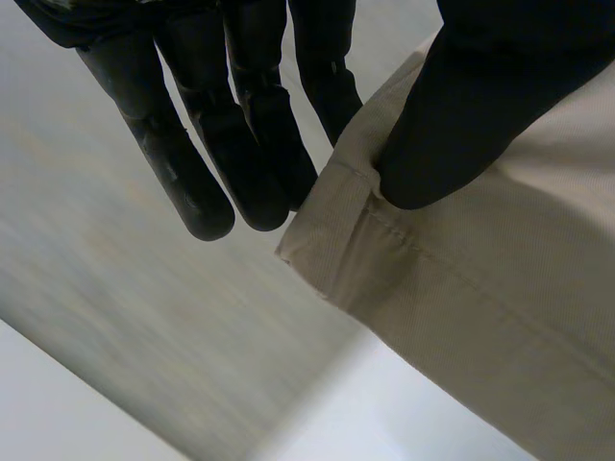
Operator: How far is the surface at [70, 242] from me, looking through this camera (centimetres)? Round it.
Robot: It's about 56 cm away.
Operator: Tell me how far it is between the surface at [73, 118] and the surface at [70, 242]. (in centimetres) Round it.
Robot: It comes to 18 cm.
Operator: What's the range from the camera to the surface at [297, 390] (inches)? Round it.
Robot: About 26 in.
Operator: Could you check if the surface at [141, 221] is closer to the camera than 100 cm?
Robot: yes
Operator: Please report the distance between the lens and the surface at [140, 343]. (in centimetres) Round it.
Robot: That's 60 cm.
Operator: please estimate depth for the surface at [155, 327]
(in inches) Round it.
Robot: 24 in.
